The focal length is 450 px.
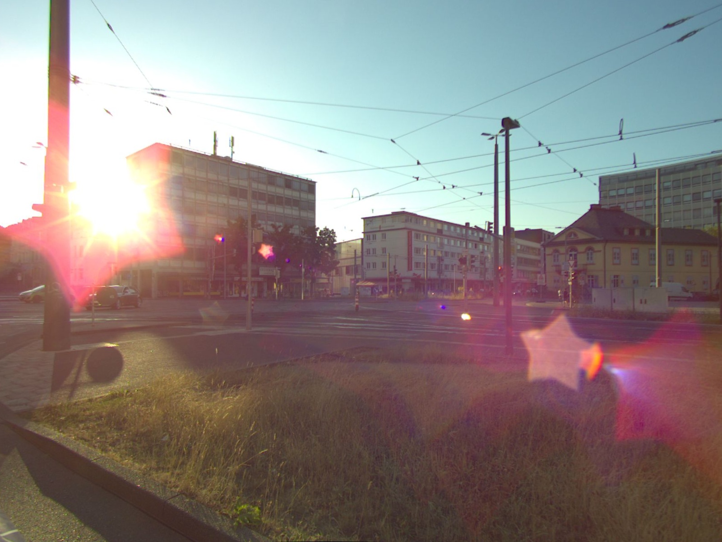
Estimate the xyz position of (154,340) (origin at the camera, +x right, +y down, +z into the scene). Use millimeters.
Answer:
(-5165, 1696, 10909)

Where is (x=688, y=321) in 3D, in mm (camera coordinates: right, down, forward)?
(13102, 1992, 19136)

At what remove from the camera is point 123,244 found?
6186 cm

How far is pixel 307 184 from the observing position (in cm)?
7783

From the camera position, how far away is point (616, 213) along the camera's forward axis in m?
80.1

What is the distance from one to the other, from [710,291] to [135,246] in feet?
295

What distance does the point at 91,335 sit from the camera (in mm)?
12034

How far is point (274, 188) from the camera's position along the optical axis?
71.7m

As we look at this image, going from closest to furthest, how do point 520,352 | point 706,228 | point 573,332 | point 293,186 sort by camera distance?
point 520,352, point 573,332, point 293,186, point 706,228

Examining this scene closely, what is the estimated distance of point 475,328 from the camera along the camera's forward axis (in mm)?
15335

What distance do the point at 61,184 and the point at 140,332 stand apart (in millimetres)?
5211

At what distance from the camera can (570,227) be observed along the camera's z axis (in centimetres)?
7555

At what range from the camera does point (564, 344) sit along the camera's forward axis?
423 inches

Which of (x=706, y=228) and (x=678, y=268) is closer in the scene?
(x=678, y=268)

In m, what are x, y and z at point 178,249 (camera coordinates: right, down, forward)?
(-24.28, -2.75, 58.35)

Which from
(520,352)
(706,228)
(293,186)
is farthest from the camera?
(706,228)

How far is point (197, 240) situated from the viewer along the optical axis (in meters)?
60.7

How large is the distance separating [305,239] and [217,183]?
1863 centimetres

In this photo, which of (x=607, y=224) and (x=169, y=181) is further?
(x=607, y=224)

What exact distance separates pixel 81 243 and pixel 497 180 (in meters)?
66.8

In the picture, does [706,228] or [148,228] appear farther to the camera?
[706,228]

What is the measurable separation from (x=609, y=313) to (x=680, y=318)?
8.31 feet

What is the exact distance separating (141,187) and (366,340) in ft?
188
